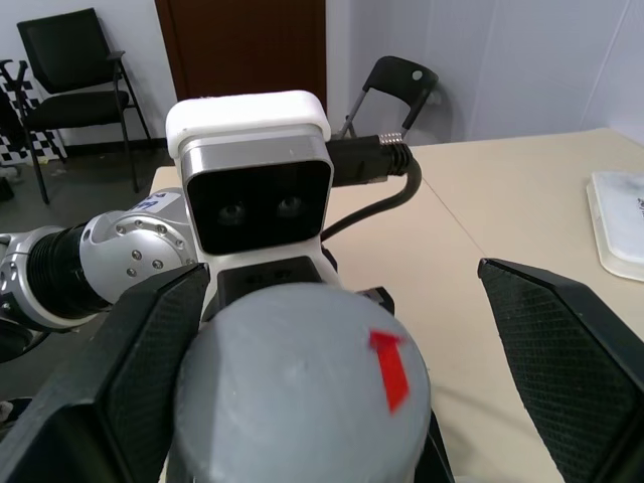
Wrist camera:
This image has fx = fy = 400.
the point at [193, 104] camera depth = 112 mm
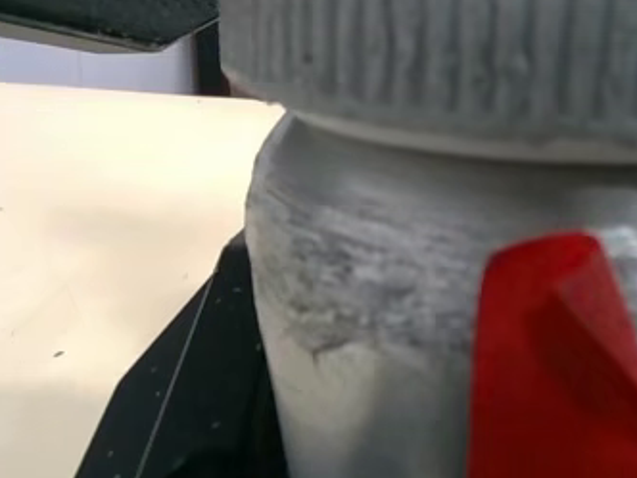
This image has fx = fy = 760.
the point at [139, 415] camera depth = 67 mm
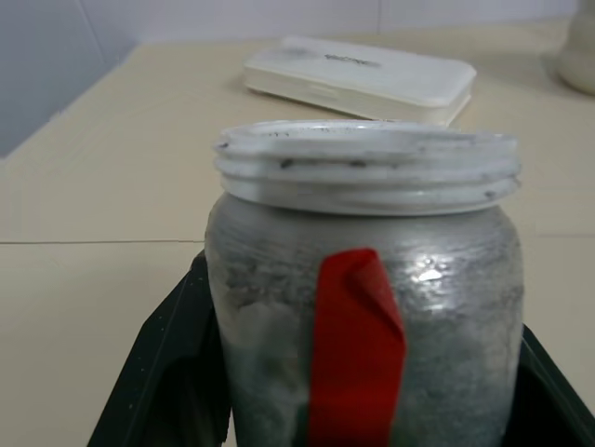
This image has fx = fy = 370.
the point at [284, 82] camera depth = 369 mm
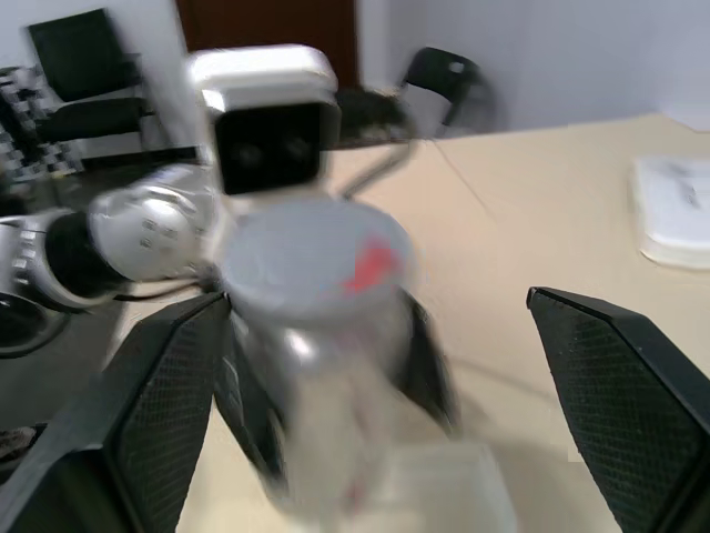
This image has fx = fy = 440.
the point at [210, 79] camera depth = 139 mm
